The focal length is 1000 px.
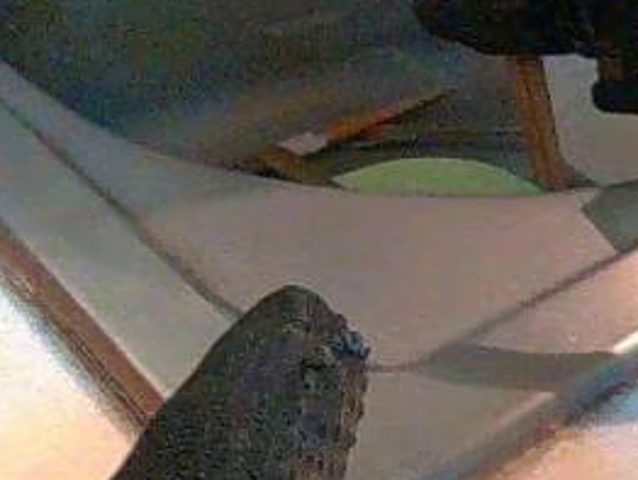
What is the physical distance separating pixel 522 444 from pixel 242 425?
7.7cm

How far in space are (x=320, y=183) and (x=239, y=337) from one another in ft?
1.400

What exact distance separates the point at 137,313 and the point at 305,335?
80 mm

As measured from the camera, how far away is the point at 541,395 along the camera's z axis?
145 mm

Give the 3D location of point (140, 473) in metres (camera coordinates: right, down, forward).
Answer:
(-0.013, 0.017, 0.073)

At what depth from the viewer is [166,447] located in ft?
0.247

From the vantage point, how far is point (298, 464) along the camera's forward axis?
0.261 ft

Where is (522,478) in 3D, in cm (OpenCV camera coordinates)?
(3.0, 3.5, 14.2)

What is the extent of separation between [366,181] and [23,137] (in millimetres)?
315

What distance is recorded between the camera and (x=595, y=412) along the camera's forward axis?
15.2cm

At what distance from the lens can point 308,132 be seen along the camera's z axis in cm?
56.4

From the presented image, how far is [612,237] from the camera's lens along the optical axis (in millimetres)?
185

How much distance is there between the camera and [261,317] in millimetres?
95

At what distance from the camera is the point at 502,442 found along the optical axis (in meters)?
0.140

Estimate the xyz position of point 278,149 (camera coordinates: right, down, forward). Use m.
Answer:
(-0.022, -0.049, 0.551)

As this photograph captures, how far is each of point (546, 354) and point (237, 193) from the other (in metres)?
0.075

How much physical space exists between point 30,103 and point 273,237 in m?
0.077

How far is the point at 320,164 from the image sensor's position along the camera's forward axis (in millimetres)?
542
